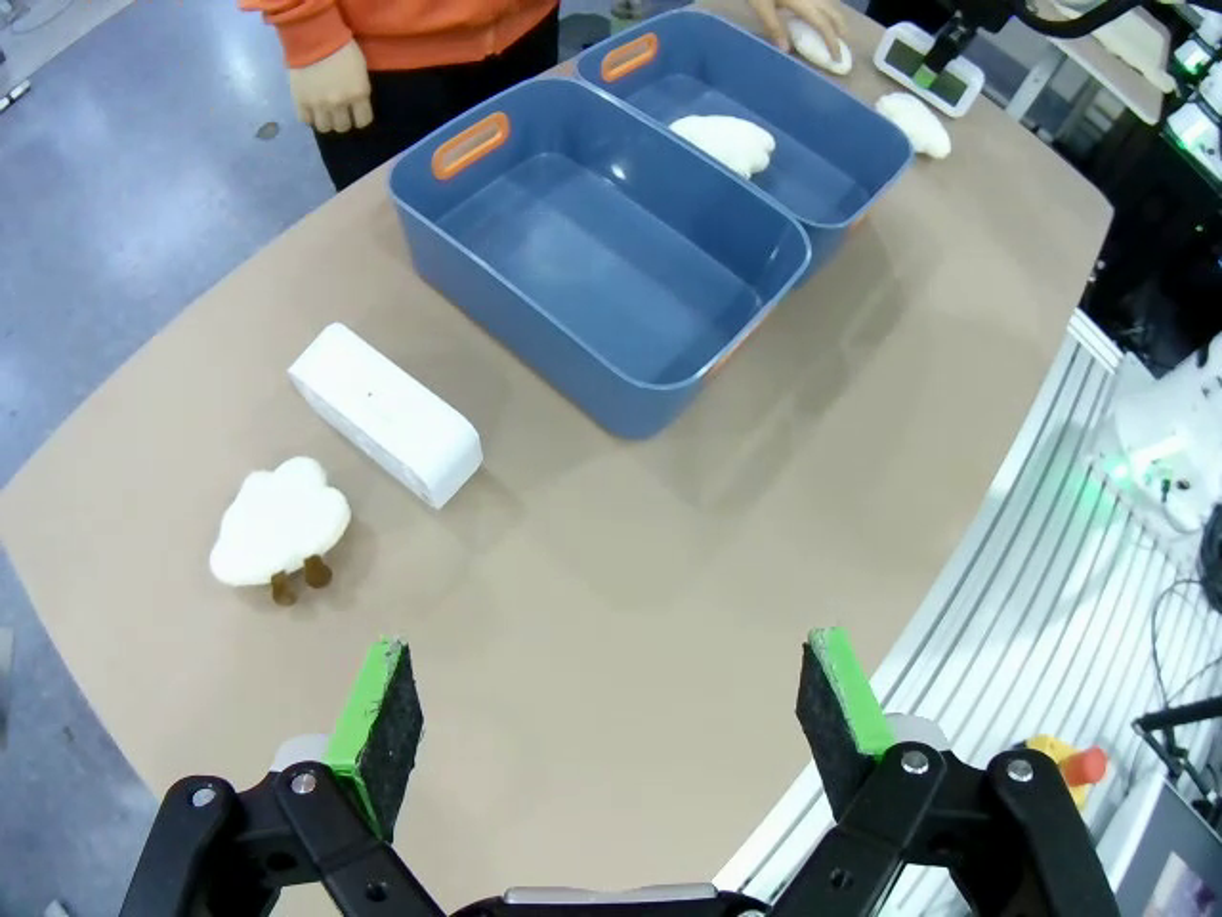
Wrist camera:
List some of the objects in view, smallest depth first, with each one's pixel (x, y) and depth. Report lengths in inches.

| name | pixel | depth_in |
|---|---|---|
| white electronic device | [428, 446] | 16.2 |
| white cloud plush toy | [281, 522] | 16.3 |
| blue plastic bin | [621, 264] | 21.9 |
| white cloud plush toy | [741, 146] | 22.5 |
| blue plastic bin | [835, 155] | 24.6 |
| white cloud plush toy | [928, 136] | 25.9 |
| white electronic device | [1159, 442] | 26.8 |
| white electronic device | [900, 52] | 27.9 |
| white cloud plush toy | [808, 42] | 28.0 |

